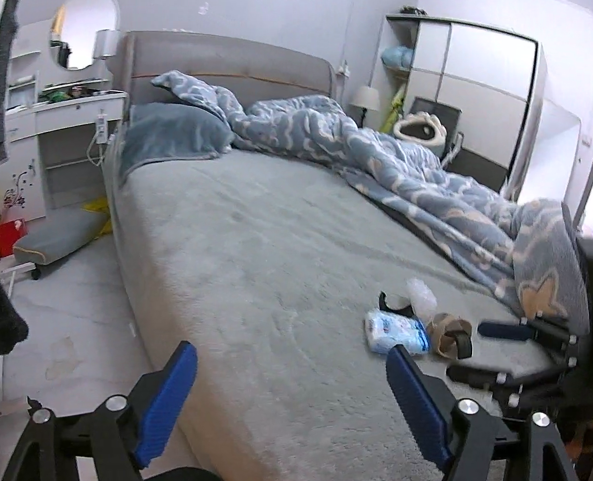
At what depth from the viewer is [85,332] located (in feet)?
2.20

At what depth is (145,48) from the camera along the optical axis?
1164 millimetres

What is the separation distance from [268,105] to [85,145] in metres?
1.09

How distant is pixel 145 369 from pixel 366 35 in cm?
293.0

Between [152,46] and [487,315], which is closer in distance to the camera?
[487,315]

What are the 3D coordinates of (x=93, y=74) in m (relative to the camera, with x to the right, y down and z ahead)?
(-1.122, -0.981, 1.114)

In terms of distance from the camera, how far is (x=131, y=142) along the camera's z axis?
824mm

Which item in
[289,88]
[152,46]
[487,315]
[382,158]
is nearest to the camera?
[487,315]

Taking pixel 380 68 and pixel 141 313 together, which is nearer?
pixel 141 313

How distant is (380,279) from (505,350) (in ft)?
0.74

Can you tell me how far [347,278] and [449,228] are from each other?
0.30 m

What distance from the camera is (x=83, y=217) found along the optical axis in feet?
3.54

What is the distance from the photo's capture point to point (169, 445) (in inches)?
18.28

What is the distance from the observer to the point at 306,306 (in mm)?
335

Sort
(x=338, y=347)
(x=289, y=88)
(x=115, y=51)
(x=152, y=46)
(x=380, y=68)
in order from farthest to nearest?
(x=380, y=68)
(x=289, y=88)
(x=152, y=46)
(x=115, y=51)
(x=338, y=347)

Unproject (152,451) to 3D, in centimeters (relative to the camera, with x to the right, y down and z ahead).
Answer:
(-4.1, 5.9, 5.7)

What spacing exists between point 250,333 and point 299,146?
86.0cm

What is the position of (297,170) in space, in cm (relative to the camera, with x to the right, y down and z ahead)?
(0.4, -22.7, 90.8)

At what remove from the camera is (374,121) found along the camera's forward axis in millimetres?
2610

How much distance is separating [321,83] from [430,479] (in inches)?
90.31

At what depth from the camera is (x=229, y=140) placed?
3.301 feet

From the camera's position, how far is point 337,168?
99.0cm

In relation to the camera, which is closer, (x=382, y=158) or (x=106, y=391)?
(x=106, y=391)
